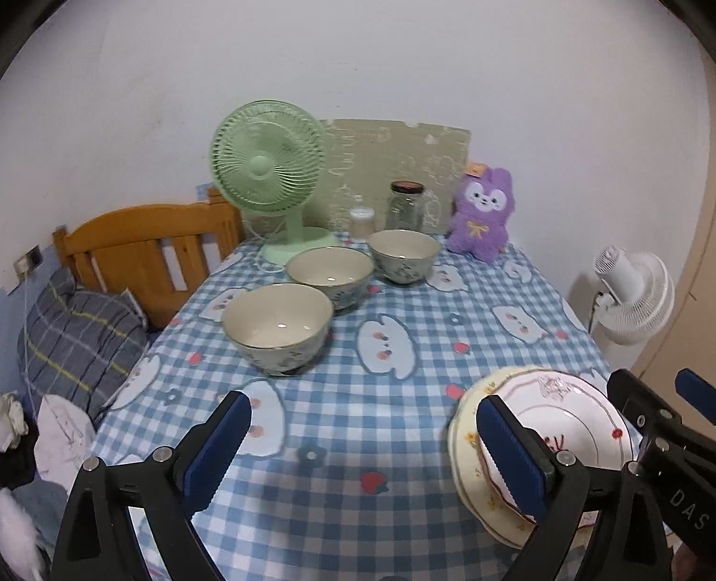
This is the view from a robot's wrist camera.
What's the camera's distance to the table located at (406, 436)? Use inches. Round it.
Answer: 10 in.
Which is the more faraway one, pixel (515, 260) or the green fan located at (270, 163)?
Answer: Pixel (515, 260).
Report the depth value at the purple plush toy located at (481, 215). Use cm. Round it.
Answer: 56 cm.
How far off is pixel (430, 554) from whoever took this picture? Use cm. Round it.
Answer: 15 cm.
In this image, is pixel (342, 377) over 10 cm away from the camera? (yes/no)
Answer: Yes.
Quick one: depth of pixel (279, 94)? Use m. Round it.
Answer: 0.54 m.
